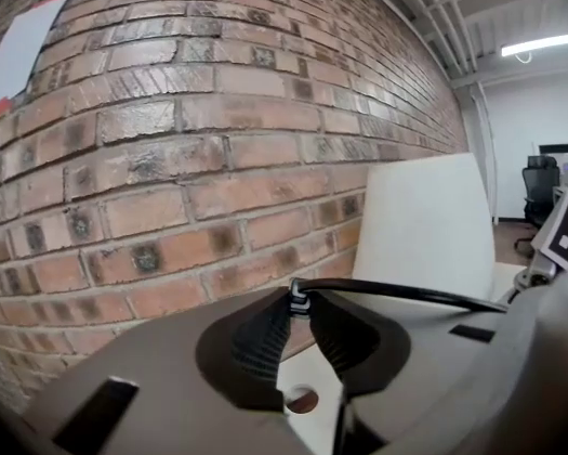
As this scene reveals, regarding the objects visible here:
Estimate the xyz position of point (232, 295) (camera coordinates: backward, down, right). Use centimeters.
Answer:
(-24.6, 10.6, -8.1)

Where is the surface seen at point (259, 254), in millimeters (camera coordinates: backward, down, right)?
(-255, 42, -39)

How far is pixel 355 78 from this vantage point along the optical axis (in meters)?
0.292

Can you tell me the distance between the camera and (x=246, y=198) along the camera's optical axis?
0.233 metres

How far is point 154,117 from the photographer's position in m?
0.156

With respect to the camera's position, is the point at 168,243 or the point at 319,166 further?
the point at 319,166

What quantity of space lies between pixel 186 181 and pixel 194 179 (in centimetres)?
1.0

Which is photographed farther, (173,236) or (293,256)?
(293,256)

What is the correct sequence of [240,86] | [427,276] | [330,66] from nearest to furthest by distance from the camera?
[427,276] → [240,86] → [330,66]

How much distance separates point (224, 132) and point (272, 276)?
0.235m

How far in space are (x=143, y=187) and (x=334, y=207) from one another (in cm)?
31.4

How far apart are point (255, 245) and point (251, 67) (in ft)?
0.968

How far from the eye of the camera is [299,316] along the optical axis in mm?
106

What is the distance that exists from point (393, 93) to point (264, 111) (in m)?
0.507

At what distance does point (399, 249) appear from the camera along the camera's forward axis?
0.146 meters

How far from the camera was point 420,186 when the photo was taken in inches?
4.84

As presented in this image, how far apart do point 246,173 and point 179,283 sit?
184 mm

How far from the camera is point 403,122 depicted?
16.07 inches

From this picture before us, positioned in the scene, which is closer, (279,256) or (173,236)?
(173,236)

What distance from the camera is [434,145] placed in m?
0.576

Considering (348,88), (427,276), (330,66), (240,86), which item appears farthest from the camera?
(348,88)

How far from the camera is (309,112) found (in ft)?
0.833

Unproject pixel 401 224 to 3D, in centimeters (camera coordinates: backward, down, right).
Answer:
(-14.2, 0.0, 11.8)
